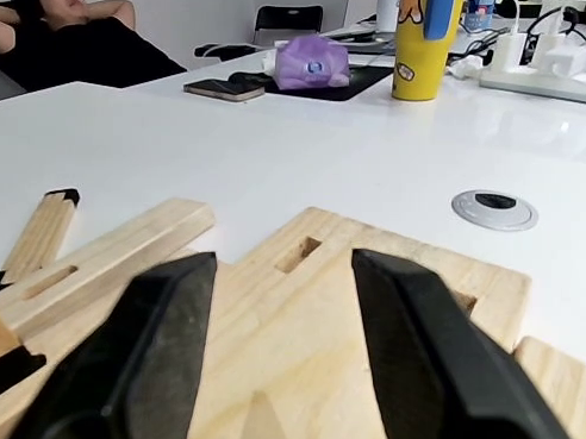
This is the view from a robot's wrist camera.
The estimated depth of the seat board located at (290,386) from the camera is 13 centimeters.
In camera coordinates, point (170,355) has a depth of 7 centimeters.
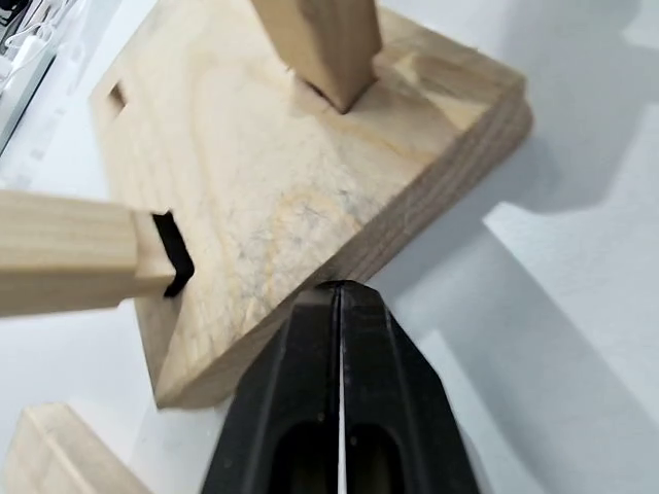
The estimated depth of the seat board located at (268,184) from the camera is 10 centimeters.
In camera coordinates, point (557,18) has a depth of 9 centimeters.
